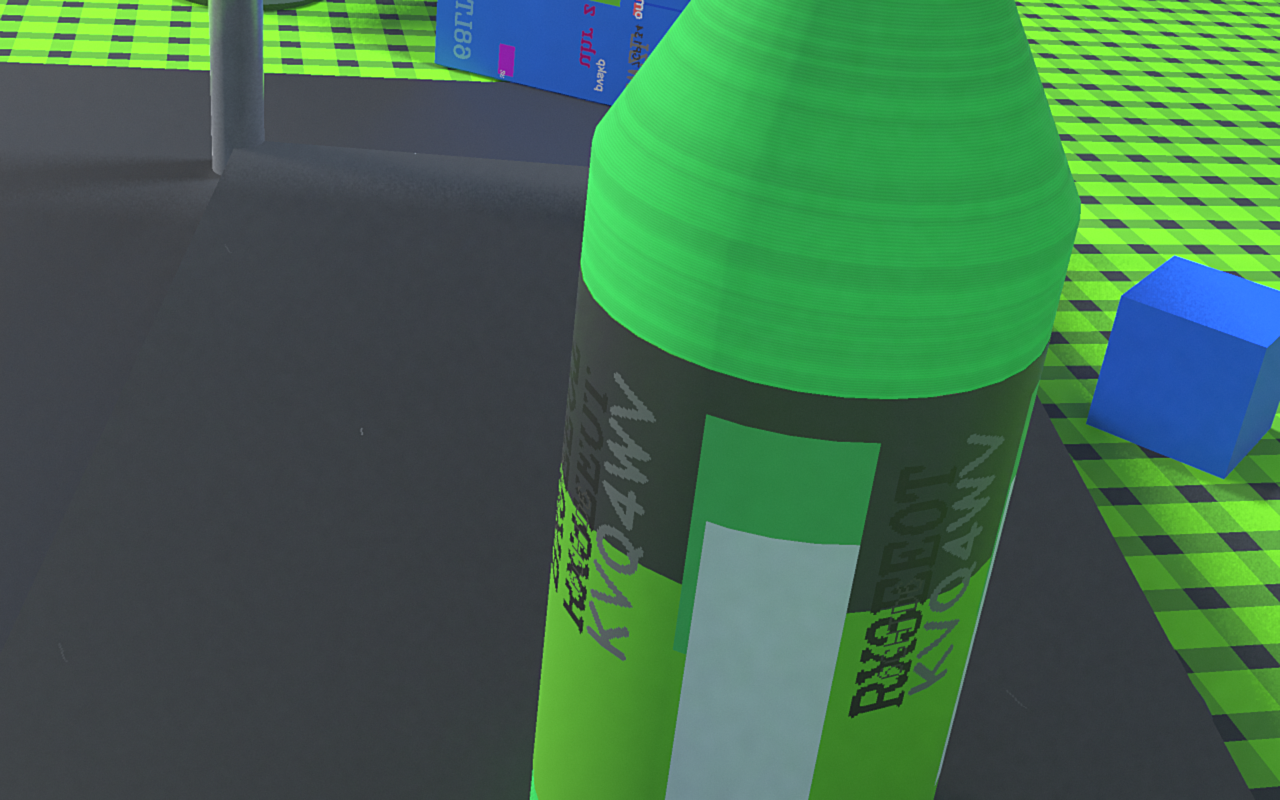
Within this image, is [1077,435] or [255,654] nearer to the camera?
[255,654]

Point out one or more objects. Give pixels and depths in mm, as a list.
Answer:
- cube [1192,366]: 432 mm

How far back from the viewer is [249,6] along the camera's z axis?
1.699 ft

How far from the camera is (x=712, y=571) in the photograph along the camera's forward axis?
8.58 inches

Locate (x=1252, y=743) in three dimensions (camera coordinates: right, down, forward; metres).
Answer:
(0.128, 0.072, 0.341)

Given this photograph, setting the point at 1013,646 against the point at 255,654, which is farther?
the point at 1013,646

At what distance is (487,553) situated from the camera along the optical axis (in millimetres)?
352

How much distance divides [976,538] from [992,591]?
0.457 ft

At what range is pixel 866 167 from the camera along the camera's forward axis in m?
0.19

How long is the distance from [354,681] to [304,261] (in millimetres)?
189

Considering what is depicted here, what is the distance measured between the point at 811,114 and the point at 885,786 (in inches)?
4.07

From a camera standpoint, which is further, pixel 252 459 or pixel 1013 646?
pixel 252 459

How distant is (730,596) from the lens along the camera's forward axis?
0.22m

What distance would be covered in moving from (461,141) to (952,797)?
361mm

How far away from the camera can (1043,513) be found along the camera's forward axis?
15.37 inches

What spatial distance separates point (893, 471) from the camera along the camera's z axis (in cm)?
20.9

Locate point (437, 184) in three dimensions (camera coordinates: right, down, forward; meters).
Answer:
(-0.066, -0.070, 0.530)

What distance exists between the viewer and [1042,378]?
47.9 cm
